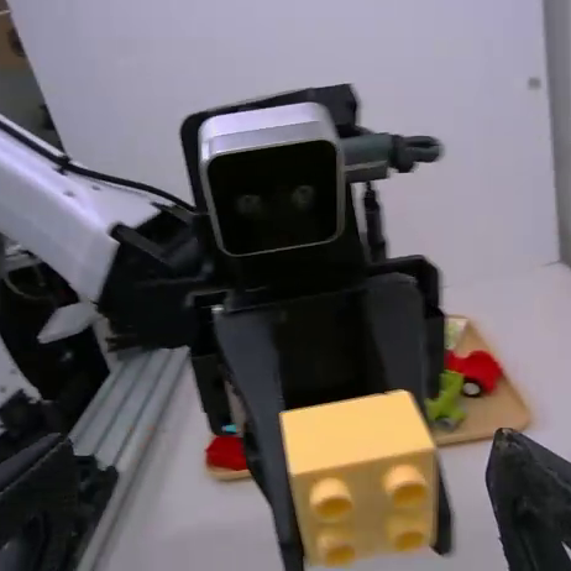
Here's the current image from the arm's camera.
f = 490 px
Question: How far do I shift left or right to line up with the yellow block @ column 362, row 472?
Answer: 1.7 centimeters right.

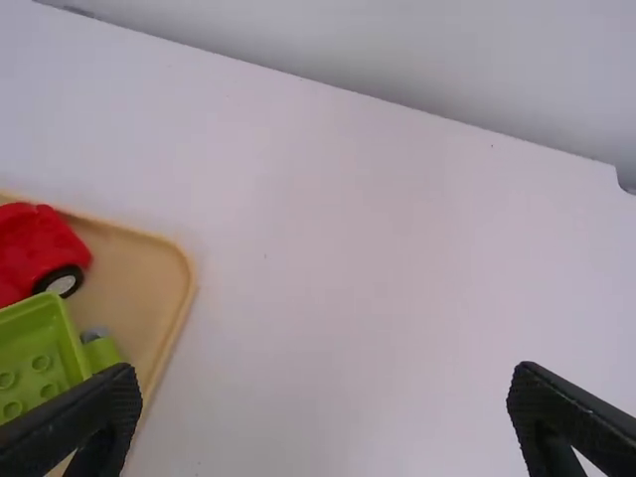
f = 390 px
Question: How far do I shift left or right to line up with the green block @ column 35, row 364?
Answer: 15.2 centimeters left.

